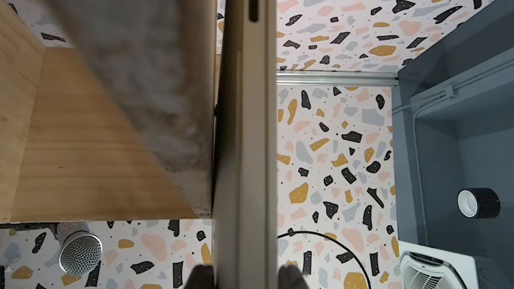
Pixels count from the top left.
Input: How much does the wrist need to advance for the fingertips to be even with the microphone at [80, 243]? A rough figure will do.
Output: Around 23 centimetres.
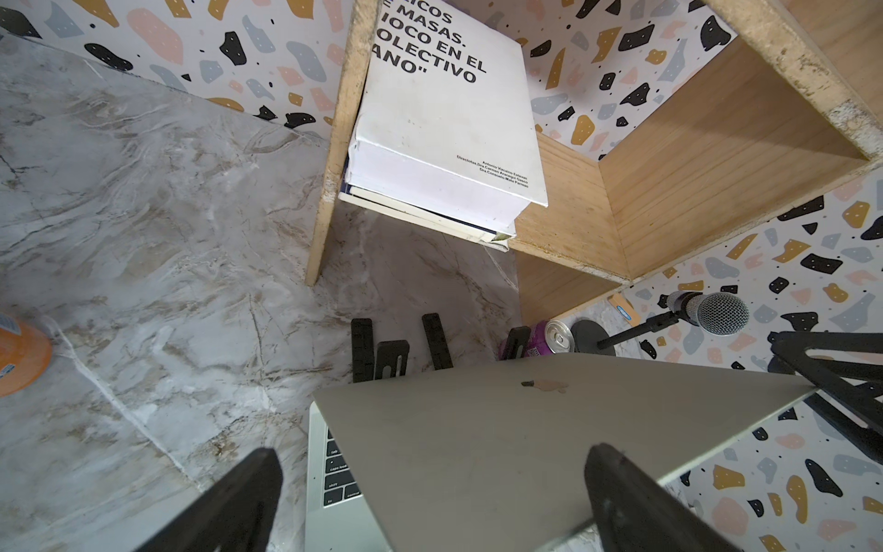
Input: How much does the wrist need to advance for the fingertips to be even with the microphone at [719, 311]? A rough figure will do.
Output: Around 26 centimetres.
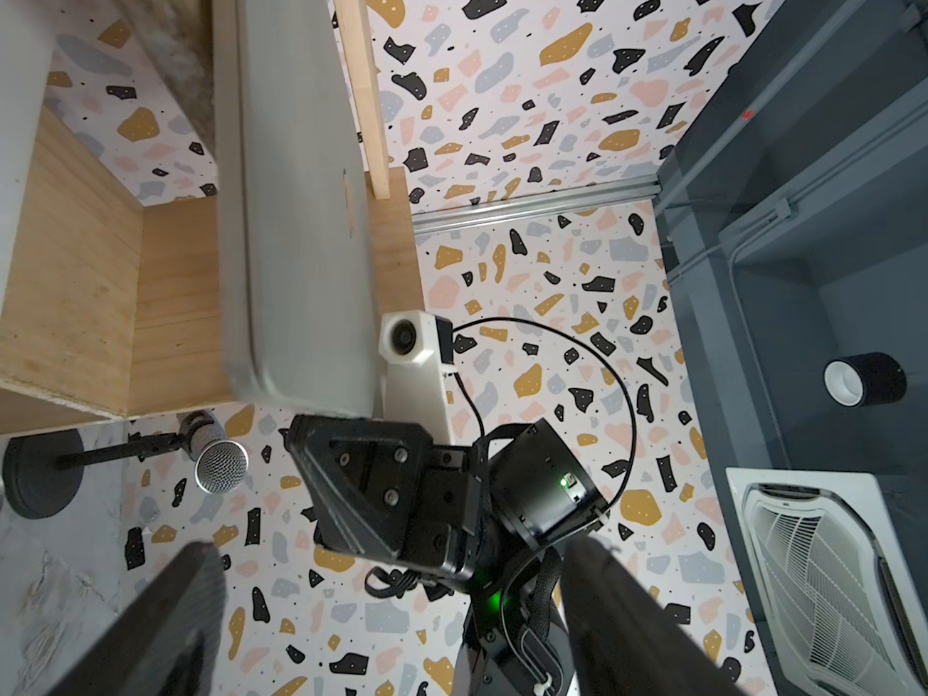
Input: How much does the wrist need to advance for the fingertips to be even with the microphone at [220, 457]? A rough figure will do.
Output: Around 30 centimetres.
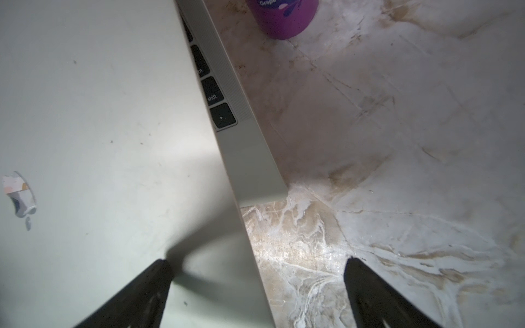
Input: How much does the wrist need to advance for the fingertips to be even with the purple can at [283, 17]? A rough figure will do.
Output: Around 13 centimetres.
